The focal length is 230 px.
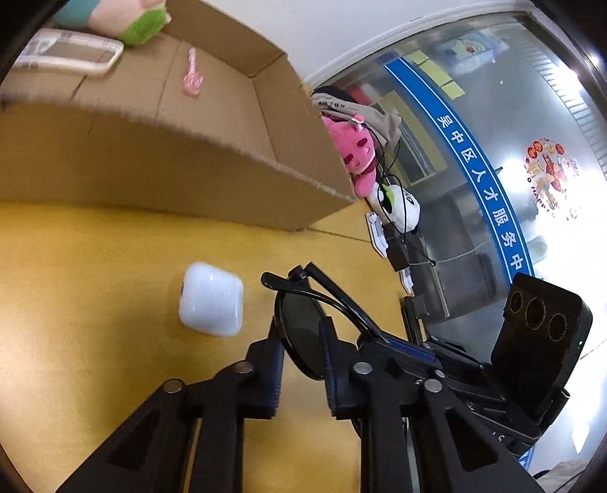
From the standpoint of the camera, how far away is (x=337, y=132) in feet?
1.50

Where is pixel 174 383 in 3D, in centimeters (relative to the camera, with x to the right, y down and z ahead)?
(-4.4, 4.3, 6.5)

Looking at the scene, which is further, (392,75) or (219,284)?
(392,75)

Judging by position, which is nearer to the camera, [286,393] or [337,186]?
[286,393]

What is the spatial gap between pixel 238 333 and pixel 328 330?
0.08 meters

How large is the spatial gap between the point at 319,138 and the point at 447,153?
2.203 feet

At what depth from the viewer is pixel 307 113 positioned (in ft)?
0.86

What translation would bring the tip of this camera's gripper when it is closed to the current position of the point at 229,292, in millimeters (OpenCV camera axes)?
(-44, -15, 11)

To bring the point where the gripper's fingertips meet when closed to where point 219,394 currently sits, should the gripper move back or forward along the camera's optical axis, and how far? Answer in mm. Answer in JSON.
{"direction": "back", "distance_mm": 68}

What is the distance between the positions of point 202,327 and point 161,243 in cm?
6.2

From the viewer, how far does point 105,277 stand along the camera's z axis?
0.315 ft

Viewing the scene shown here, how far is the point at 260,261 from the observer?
8.06 inches

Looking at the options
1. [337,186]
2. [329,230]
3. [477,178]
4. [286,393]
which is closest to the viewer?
[286,393]

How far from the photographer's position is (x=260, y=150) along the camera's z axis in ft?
0.87

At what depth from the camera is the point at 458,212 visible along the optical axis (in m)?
0.64

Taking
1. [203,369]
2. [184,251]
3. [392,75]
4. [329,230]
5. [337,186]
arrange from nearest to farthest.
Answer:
[203,369], [184,251], [337,186], [329,230], [392,75]

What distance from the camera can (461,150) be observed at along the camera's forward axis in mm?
597

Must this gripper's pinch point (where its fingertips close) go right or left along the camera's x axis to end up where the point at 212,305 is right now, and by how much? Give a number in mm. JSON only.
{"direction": "left", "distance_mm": 51}

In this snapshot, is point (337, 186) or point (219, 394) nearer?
point (219, 394)

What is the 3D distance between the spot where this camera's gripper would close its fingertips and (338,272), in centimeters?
19.6

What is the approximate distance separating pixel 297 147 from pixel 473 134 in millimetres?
750

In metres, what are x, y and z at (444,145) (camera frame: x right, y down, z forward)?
(0.513, -0.413, 0.640)

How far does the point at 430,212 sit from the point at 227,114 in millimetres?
715

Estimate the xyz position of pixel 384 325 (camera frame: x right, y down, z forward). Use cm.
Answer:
(15.5, 11.6, 39.7)

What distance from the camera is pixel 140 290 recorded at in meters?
0.11

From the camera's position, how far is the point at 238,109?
0.26 meters

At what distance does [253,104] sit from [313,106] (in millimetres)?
109
